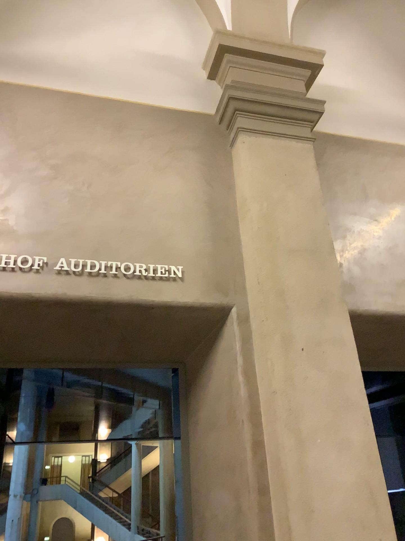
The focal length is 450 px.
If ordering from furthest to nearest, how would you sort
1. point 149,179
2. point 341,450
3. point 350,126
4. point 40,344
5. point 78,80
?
point 350,126 → point 78,80 → point 149,179 → point 40,344 → point 341,450

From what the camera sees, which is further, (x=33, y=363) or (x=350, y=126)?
(x=350, y=126)

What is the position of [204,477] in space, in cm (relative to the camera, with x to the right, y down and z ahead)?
(2, 120, 254)

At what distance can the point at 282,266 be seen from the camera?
260 cm

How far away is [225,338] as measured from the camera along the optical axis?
2623 millimetres

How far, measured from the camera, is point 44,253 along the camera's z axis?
246cm

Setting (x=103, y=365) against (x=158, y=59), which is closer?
(x=103, y=365)

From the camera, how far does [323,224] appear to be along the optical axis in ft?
9.43

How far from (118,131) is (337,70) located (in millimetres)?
2191

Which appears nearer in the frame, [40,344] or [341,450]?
[341,450]

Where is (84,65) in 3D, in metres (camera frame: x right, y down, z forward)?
(-0.83, -1.40, 3.17)

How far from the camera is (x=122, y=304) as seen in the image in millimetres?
2467

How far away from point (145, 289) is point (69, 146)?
1.06 metres

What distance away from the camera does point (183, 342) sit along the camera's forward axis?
281 centimetres

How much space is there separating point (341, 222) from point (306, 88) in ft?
3.52

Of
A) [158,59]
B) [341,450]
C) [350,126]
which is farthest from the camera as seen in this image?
[350,126]

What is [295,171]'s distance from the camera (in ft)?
9.79

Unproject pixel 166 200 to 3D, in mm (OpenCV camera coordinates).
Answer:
(-221, -404, 2838)

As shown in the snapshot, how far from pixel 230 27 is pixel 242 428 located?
2.90m

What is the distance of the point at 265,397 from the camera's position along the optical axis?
2.23 meters

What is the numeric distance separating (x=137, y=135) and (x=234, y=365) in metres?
1.63

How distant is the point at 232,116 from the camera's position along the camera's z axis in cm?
308

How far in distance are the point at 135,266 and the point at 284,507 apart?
143cm
